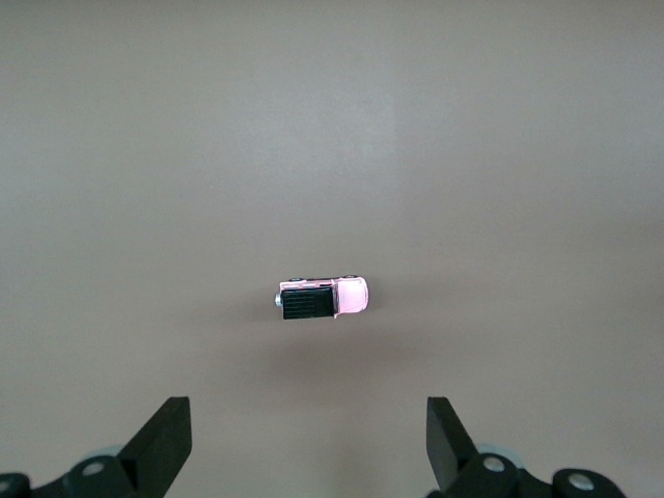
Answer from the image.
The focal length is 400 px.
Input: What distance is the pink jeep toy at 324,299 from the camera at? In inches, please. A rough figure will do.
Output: Somewhere near 22 inches.
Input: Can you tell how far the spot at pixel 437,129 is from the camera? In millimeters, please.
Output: The camera is 569 millimeters from the spot at pixel 437,129.
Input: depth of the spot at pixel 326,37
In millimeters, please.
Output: The camera is 551 millimeters from the spot at pixel 326,37.
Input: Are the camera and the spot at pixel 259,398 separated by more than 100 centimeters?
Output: No
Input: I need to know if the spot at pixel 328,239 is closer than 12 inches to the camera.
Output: No
